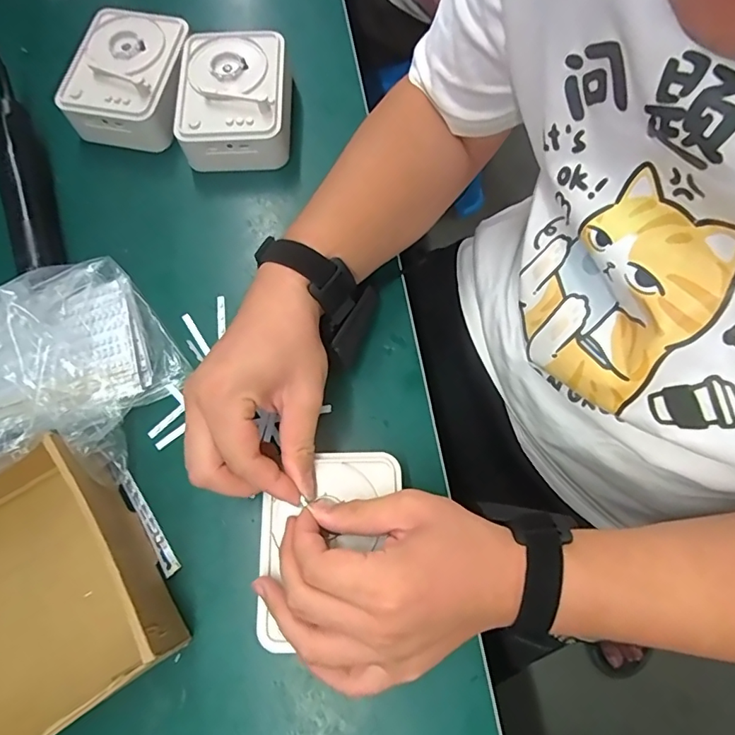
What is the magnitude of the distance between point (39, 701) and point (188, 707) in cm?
10.2

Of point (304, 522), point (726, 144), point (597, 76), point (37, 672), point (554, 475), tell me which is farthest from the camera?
point (554, 475)

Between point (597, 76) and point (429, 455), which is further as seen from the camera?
point (429, 455)

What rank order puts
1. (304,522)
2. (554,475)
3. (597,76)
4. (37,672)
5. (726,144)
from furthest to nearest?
(554,475)
(37,672)
(304,522)
(597,76)
(726,144)

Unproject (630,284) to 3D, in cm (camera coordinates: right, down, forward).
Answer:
(15.8, -5.0, 29.7)

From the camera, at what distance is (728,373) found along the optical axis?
282mm

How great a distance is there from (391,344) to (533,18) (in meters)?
0.239

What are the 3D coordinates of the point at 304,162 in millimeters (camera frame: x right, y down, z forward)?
(-61, -201, 486)

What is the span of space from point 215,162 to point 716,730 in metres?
1.281

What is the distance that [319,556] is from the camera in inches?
11.29

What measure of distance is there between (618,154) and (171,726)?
0.465m

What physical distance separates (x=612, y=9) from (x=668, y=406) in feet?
0.726

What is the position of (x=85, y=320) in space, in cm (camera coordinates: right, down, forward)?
(-23.6, -3.9, 41.6)

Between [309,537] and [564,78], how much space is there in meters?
0.309

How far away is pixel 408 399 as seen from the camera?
0.413m

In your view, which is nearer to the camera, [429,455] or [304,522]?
[304,522]

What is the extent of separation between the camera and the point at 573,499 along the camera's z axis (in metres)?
0.436

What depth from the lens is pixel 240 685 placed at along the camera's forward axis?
34.8 cm

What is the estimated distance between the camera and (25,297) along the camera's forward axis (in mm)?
390

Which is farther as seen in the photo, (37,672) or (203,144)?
(203,144)

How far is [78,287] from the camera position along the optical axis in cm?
40.8

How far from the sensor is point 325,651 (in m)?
0.283

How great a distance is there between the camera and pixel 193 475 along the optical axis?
307 mm
